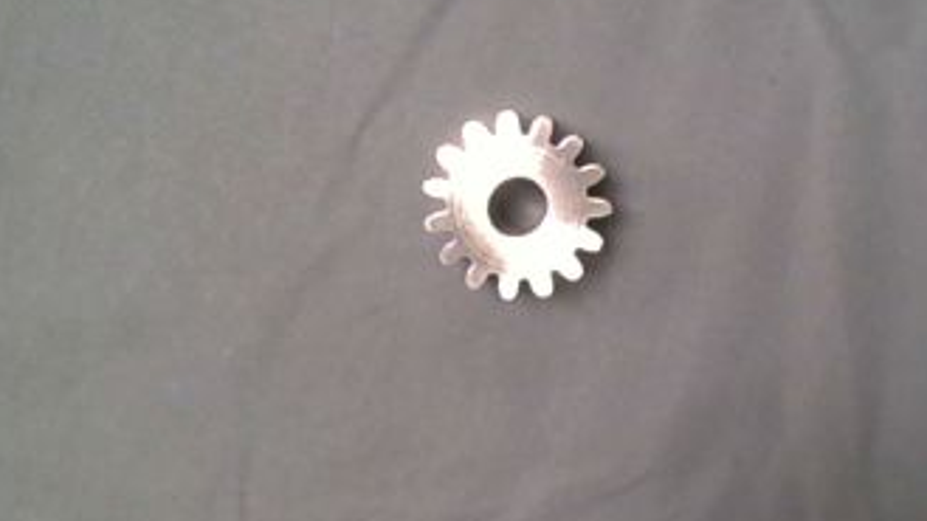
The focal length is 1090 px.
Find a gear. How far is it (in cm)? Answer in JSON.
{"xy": [502, 161], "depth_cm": 29.4}
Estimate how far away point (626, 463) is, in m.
0.337
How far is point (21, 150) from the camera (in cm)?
31.4
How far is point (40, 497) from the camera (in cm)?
33.3
